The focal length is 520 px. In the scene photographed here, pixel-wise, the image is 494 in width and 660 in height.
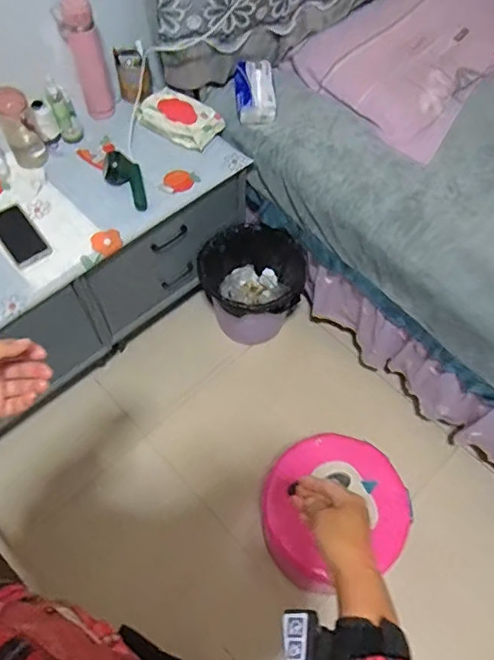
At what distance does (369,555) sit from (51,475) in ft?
3.73

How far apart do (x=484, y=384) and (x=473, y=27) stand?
97.6cm

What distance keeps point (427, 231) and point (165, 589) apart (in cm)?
105.5

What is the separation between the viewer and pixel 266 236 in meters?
1.53

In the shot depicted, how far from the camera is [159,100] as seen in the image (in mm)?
1281

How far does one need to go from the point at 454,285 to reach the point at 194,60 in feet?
2.55

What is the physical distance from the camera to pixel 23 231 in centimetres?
115.6

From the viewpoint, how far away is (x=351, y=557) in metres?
0.44

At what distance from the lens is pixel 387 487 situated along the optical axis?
3.639 ft

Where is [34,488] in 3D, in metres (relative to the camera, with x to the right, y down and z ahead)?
(-0.559, 0.417, 1.357)

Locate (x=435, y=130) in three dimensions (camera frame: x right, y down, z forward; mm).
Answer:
(465, -491, 1272)

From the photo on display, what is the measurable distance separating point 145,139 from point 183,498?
0.93 metres

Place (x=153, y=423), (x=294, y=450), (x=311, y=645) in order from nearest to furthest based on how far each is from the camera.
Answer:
(x=311, y=645), (x=294, y=450), (x=153, y=423)

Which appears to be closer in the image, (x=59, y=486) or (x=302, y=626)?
(x=302, y=626)

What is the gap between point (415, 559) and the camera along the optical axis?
4.547 feet

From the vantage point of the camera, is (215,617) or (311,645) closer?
(311,645)

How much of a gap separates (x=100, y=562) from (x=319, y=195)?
1056 millimetres

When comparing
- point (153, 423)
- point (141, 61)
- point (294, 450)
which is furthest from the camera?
point (153, 423)

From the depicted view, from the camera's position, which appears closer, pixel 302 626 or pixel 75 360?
pixel 302 626

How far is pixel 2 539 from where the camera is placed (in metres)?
1.30

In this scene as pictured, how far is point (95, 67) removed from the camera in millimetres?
1264

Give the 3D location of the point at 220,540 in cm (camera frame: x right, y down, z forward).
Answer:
(-6.8, 53.8, 131.8)

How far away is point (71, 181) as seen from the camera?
1224 millimetres
